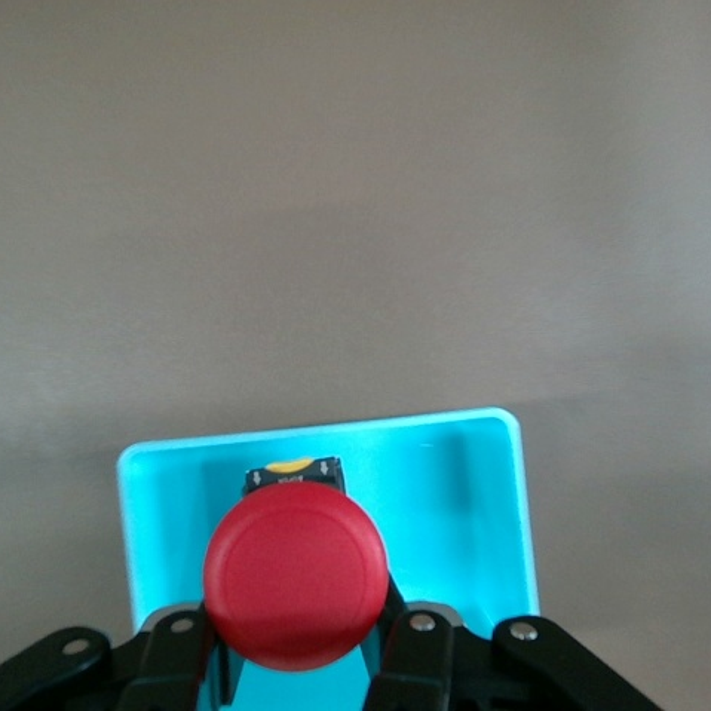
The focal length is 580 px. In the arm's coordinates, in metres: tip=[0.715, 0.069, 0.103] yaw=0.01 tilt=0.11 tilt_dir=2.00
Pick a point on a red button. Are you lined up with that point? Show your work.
Red button: at (296, 578)
Spot straight below the gripper: (306, 578)
Offset right in the picture ≈ 0.003 m
Offset up in the picture ≈ 0.018 m
Picture right, in the arm's axes = (cos(yaw), sin(yaw)) = (cos(0.01), sin(0.01)) = (1.000, 0.010)
Picture up, in the arm's axes = (-sin(yaw), cos(yaw)) = (-0.010, 1.000)
Move = offset right · picture right + offset up · picture up = 0.003 · (1.000, 0.010) + 0.018 · (-0.010, 1.000) = (0.003, 0.018) m
Goal = tip + move = (0.715, 0.069) + (0.003, 0.018) = (0.718, 0.087) m
Length of the move = √(0.003² + 0.018²) = 0.018 m
Lined up (within 0.02 m)? 0.018 < 0.02, so yes
